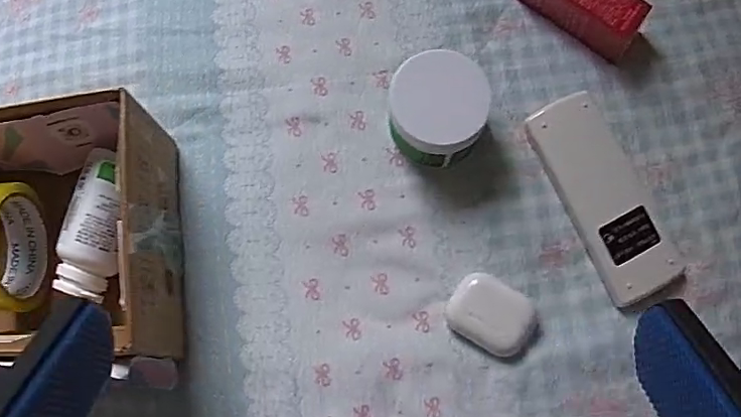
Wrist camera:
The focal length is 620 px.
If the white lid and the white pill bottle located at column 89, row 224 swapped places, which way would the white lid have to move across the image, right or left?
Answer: Left
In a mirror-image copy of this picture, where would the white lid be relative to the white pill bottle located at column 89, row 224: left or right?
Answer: Left
